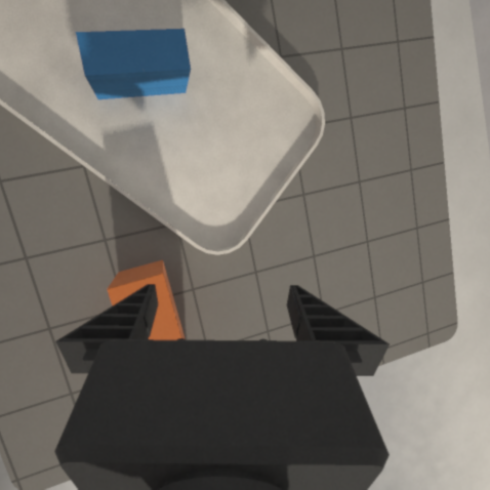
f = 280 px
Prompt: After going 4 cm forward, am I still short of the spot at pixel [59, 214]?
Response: yes

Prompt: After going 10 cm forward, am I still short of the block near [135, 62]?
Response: no

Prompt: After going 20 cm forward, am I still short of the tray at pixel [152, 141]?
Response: no

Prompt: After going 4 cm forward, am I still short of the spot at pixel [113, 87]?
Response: yes

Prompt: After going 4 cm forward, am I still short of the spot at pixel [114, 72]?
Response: yes

